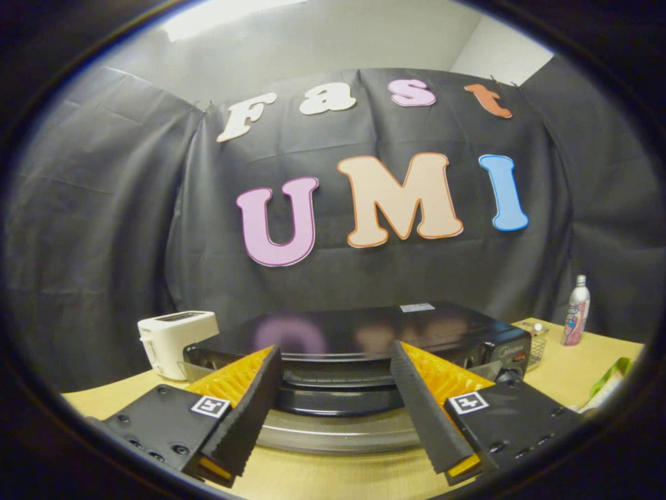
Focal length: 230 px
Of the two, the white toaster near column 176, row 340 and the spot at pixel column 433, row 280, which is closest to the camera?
the white toaster near column 176, row 340
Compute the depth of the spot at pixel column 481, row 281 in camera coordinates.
about 0.605m
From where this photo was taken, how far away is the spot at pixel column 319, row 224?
about 0.723m
